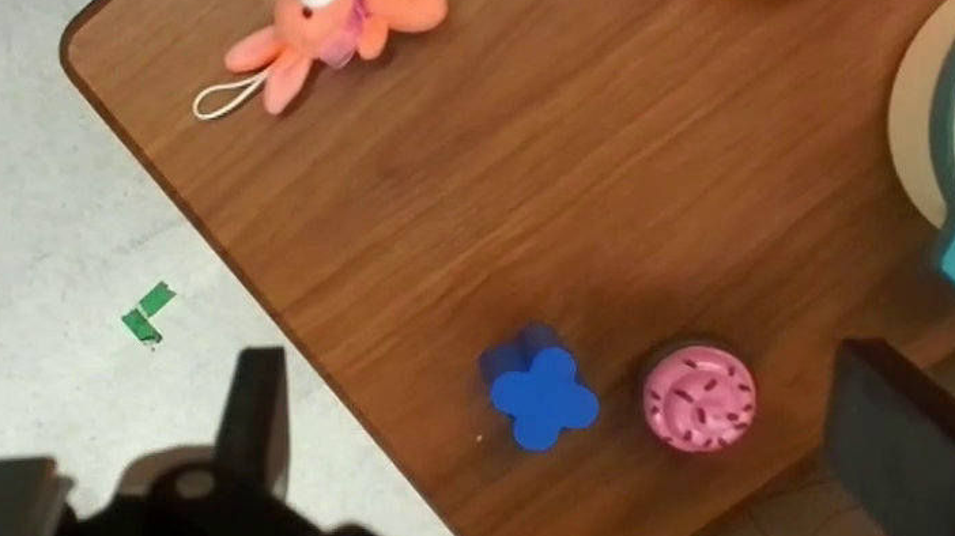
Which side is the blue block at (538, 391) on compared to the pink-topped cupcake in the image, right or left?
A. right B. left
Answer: B.
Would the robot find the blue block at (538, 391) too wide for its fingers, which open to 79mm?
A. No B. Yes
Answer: A.
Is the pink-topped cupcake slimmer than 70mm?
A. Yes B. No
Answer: A.
